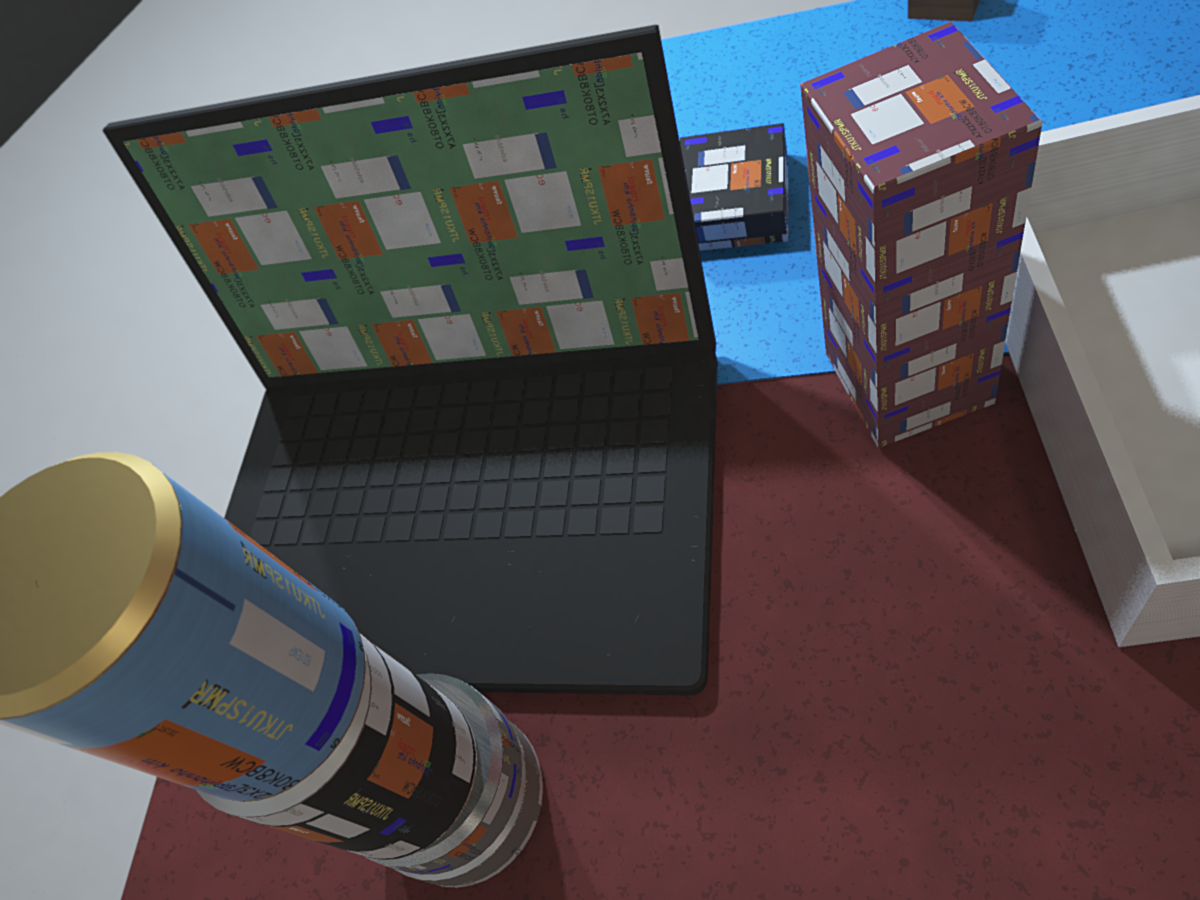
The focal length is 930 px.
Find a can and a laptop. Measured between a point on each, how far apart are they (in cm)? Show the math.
Can: at (166, 634), depth ≈ 23.2 cm
Laptop: at (469, 354), depth ≈ 59.6 cm
Offset in the image plane ≈ 11.0 cm
Depth offset = 59.6 - 23.2 = 36.4 cm
Distance = √(offset in the image plane² + depth offset²) = √(11.0² + 36.4²) = 38.0 cm
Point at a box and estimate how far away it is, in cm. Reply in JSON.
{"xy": [918, 225], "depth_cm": 37.8}
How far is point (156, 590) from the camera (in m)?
0.229
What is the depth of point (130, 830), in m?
1.341
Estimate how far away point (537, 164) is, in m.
0.492
